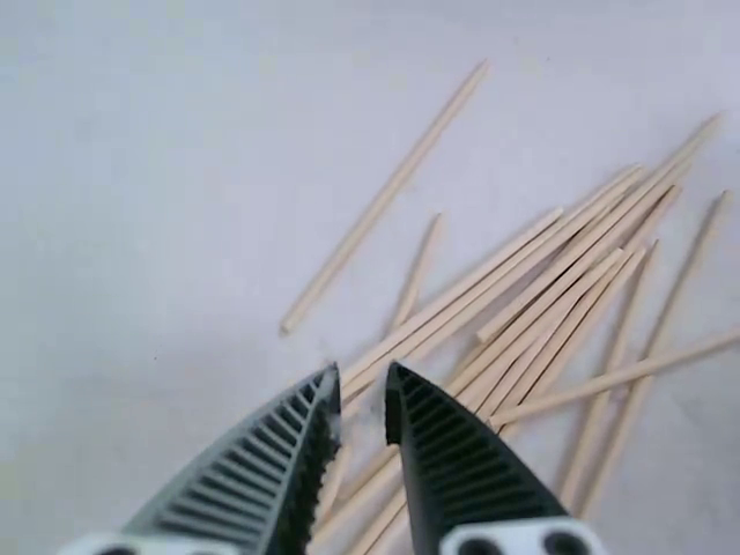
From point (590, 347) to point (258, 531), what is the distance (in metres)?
0.192

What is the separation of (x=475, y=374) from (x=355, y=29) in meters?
0.191

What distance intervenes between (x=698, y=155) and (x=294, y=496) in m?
0.264

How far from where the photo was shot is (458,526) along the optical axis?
84 mm

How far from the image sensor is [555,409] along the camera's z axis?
22.2cm

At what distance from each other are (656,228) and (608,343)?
64 millimetres

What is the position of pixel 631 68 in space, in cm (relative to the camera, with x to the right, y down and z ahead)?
(14.3, -10.8, 27.8)

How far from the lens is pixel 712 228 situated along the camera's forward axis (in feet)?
0.809

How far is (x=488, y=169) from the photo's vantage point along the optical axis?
261mm

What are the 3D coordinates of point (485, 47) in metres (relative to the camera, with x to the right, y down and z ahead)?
(0.066, -0.120, 0.282)

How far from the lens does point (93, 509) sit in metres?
0.212

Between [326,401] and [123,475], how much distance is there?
0.140 m

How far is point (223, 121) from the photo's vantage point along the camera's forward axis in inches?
10.59

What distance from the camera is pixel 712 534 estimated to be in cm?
20.8

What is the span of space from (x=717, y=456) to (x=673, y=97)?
6.93 inches

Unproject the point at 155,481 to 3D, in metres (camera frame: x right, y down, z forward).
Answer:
(-0.084, 0.085, 0.215)

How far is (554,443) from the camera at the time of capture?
8.59 inches

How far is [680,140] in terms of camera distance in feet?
0.869
